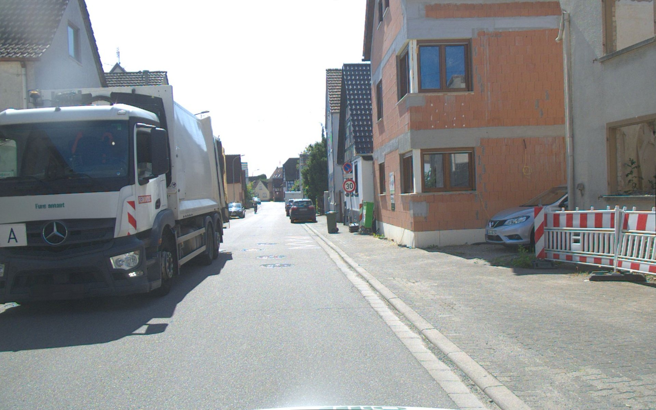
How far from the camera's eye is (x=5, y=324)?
7.56 meters

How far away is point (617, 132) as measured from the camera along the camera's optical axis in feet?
38.6

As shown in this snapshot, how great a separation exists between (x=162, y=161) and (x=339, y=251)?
7.83 m

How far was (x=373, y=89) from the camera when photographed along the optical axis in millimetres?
23057

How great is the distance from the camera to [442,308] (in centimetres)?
769

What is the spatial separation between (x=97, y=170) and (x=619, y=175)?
9317 mm

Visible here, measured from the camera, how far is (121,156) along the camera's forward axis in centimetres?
992

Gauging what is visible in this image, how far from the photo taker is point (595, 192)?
36.2ft

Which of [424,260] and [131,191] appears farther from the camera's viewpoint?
[424,260]

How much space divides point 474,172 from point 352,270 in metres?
5.69

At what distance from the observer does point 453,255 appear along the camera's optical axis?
13.5 m

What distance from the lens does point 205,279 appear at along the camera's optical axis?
11.0 metres

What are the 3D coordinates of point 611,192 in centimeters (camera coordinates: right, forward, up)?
(532, 1057, 17)

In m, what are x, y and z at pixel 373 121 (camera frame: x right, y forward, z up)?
(1.71, 23.34, 3.25)

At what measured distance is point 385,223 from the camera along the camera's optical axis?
21.1 m

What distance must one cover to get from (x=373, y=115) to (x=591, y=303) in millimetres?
16741

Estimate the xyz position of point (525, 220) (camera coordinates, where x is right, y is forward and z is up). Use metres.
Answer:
(4.43, 12.70, -0.41)

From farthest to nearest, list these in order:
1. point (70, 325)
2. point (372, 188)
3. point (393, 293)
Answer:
point (372, 188)
point (393, 293)
point (70, 325)

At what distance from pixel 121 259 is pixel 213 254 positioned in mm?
5643

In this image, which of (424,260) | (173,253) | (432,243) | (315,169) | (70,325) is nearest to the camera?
(70,325)

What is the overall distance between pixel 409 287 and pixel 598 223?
352 cm

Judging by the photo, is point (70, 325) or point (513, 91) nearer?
point (70, 325)

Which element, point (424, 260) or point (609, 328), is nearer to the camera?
point (609, 328)
